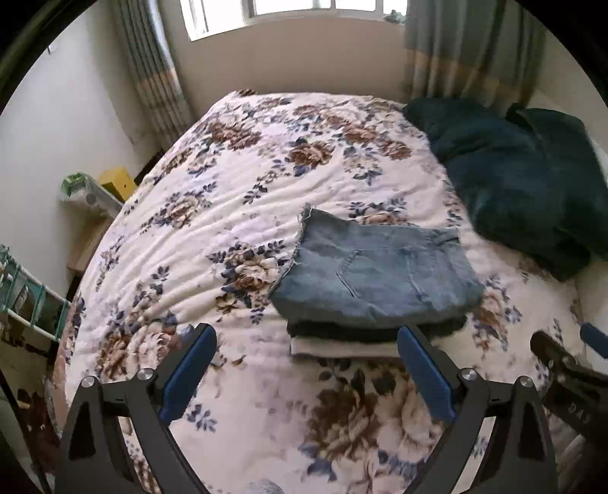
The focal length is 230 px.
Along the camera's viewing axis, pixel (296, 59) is 1.105 m out.
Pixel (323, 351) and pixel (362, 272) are 0.154 m apart.
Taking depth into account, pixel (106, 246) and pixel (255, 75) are 1.428 m apart.
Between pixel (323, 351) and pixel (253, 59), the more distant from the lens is pixel (253, 59).
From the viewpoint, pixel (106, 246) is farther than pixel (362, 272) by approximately 0.276 m.
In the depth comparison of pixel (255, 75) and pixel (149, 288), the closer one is pixel (149, 288).
